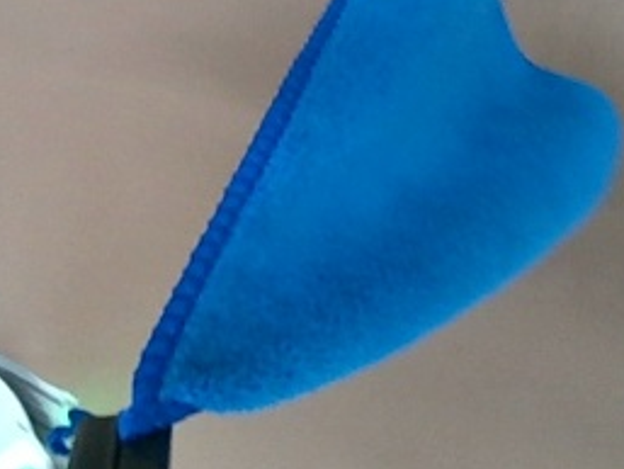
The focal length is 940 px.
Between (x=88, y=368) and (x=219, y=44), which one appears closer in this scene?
(x=219, y=44)

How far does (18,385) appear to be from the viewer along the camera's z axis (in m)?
0.943

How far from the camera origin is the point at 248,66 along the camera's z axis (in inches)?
27.22

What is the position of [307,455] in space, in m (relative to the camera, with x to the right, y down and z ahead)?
(-0.006, 0.175, 0.778)

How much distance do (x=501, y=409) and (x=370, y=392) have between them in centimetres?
9.9

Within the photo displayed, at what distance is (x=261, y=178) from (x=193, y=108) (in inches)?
22.02

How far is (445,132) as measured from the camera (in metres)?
0.210

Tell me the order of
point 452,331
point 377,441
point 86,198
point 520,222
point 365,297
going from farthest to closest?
point 86,198
point 377,441
point 452,331
point 520,222
point 365,297

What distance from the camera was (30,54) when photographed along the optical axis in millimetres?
799

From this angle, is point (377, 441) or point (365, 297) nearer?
point (365, 297)

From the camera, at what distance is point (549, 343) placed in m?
0.645

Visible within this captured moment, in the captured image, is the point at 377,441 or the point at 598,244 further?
the point at 377,441

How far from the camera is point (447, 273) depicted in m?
0.194

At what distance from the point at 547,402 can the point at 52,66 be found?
47.5cm

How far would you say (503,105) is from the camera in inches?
8.76

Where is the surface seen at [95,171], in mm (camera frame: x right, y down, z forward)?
(-188, -55, 801)

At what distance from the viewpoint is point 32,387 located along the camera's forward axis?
0.933 meters

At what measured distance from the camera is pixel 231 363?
6.48 inches

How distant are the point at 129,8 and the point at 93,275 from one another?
0.250m

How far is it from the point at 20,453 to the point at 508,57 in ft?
2.665

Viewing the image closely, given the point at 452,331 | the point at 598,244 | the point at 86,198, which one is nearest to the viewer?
the point at 598,244

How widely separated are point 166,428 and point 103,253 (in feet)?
2.265

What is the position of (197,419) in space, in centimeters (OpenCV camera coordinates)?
(-10.0, 15.8, 82.8)
